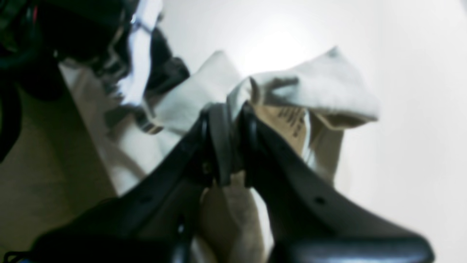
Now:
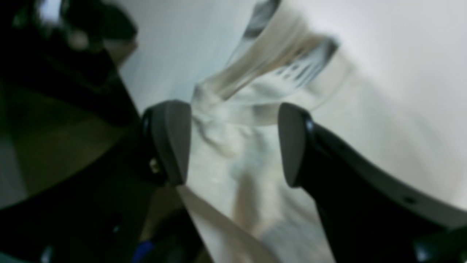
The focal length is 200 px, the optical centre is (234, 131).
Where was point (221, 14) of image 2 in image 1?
[178, 22]
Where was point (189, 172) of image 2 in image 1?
[134, 179]
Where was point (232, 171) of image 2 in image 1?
hidden
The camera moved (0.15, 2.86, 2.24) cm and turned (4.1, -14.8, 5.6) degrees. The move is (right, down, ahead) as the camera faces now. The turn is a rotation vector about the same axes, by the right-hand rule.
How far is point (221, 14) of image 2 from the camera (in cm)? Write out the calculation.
Match in image 1: (178, 22)
Lens distortion: small
With the camera's turn undone = (178, 22) rotated by (-4.1, 14.8, -5.6) degrees = (223, 47)
Disparity in y = 47 - 14 = 33 px
Pixels from centre = 47 - 131 = -84 px
Depth = (focal length * move down - pixels from centre * move ahead) / disparity = (200 * 2.86 - (-84) * 2.24) / 33 = (572 - (-188.16)) / 33 = 760.16 / 33 = 23.0 cm
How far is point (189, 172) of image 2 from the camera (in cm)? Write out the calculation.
Match in image 1: (134, 179)
Lens distortion: small
With the camera's turn undone = (134, 179) rotated by (-4.1, 14.8, -5.6) degrees = (196, 196)
Disparity in y = 196 - 172 = 24 px
Pixels from centre = 196 - 131 = 65 px
Depth = (focal length * move down - pixels from centre * move ahead) / disparity = (200 * 2.86 - 65 * 2.24) / 24 = (572 - 145.6) / 24 = 426.4 / 24 = 17.8 cm
